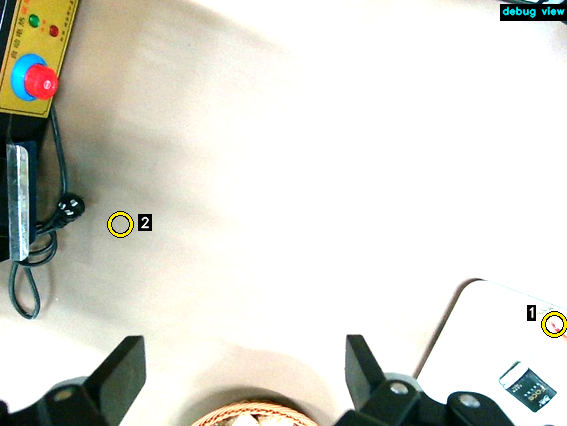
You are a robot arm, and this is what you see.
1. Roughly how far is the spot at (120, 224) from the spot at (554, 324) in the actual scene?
648 millimetres
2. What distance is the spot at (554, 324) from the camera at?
485 millimetres
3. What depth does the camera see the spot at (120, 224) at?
520 millimetres
